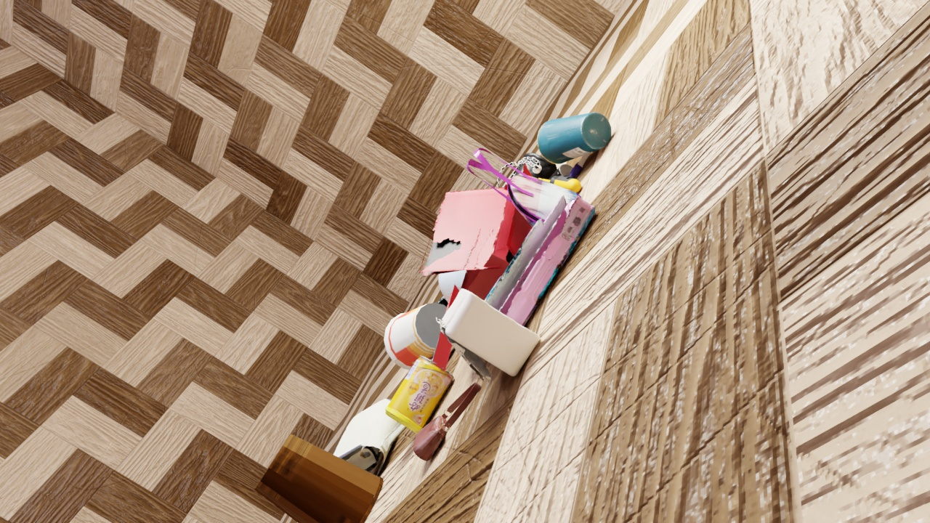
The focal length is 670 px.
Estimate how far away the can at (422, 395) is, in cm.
104.3
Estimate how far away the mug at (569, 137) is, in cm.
110.3
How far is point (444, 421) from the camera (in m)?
0.842
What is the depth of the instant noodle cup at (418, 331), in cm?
134.0
